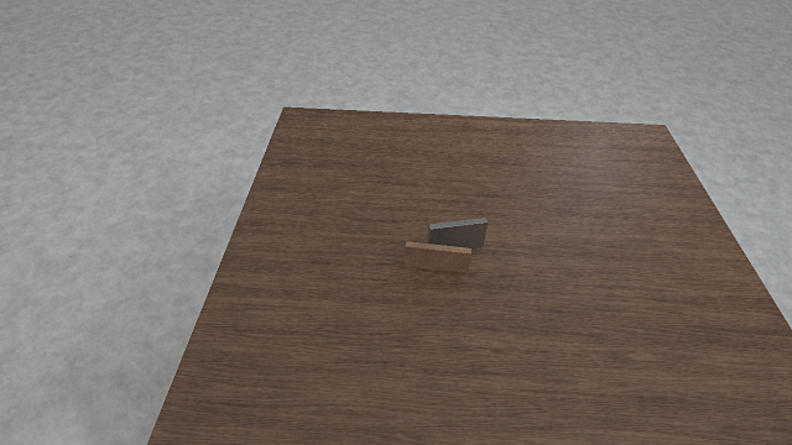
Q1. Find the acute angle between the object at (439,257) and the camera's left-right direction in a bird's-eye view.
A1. About 7°

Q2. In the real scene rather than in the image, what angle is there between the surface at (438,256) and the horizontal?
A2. About 88°

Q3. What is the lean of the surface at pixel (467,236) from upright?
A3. About 0°

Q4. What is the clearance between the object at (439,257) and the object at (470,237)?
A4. About 3 cm

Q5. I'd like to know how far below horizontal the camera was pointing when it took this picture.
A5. About 41°

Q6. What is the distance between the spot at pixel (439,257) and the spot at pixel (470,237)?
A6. About 10 cm

